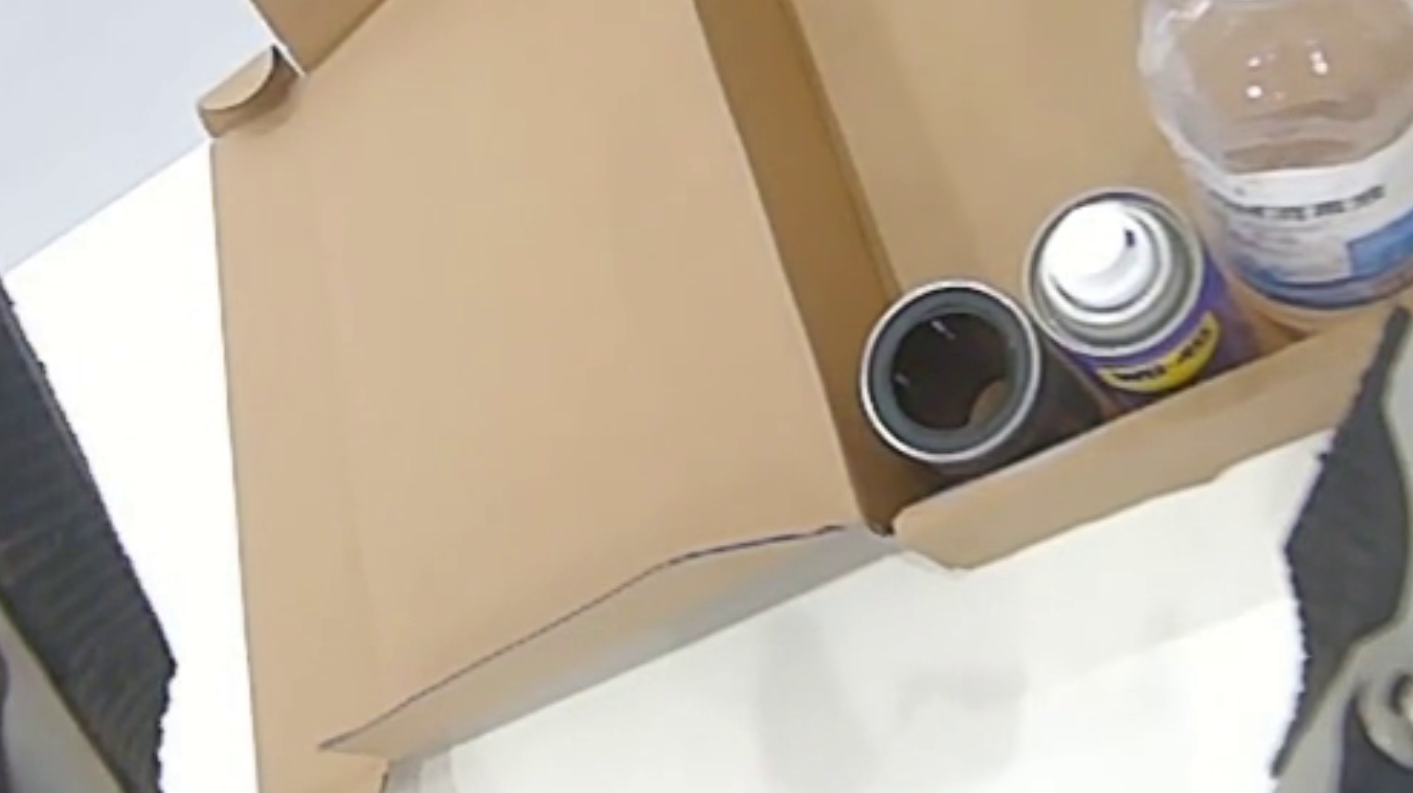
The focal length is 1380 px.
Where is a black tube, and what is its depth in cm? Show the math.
Position in the image: (952, 380)
Edge pixels: (919, 291), (1009, 461)
Size in the image = √((1009 - 919)² + (461 - 291)²) = 192 px
Physical size ≈ 5.2 cm
Distance from the camera = focal length × physical size / size in the image = 1380 × 5.2 / 192 = 37.4 cm
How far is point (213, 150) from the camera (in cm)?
64.0
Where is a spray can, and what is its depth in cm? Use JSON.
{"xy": [1132, 285], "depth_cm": 32.2}
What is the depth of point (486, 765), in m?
0.49
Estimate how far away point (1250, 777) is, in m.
0.37
